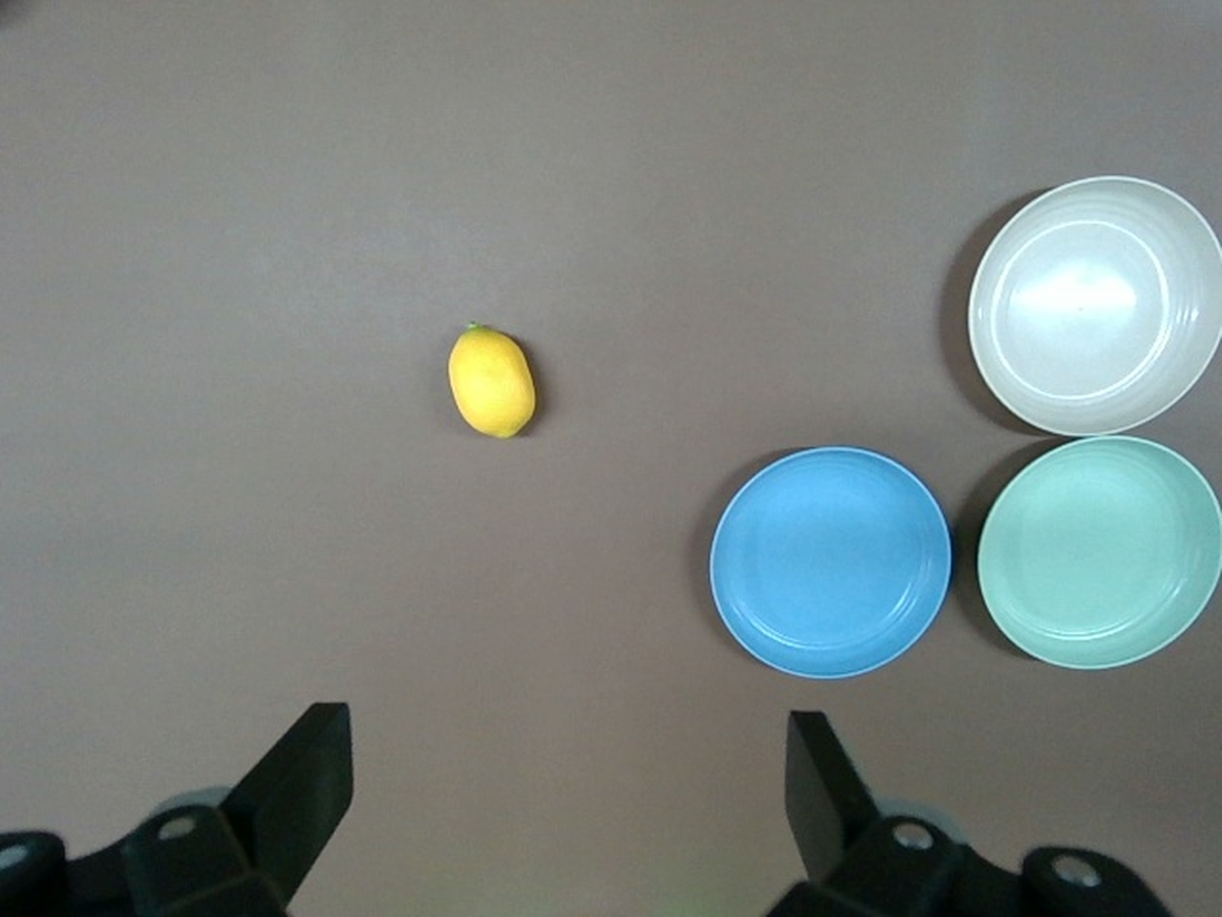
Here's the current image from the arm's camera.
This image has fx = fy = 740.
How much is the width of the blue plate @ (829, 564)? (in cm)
19.5 centimetres
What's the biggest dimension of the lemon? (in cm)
9.1 centimetres
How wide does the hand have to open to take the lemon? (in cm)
5.8 centimetres
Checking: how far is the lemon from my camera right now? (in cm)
55.8 centimetres
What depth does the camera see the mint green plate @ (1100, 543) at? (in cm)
61.4 centimetres
